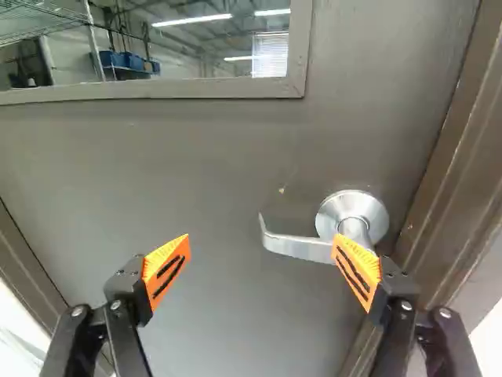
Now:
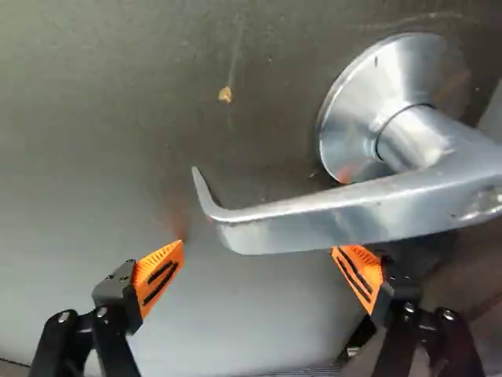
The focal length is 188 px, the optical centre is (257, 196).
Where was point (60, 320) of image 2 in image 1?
on the gripper
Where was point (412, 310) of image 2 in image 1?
on the gripper
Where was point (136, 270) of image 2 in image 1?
moved
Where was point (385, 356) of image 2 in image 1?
on the gripper
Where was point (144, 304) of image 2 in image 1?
on the gripper
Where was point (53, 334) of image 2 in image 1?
on the gripper
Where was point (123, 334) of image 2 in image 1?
on the gripper
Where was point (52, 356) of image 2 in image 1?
on the gripper
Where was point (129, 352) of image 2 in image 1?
on the gripper
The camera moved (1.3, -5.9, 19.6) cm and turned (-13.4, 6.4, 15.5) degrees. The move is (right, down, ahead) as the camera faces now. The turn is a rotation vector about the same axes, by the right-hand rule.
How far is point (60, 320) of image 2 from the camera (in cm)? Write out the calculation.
In image 1: it moves with the camera, so can't triangulate
Depth ≈ 9.5 cm
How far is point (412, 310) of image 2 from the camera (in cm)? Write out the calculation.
In image 1: it moves with the camera, so can't triangulate
Depth ≈ 10.0 cm
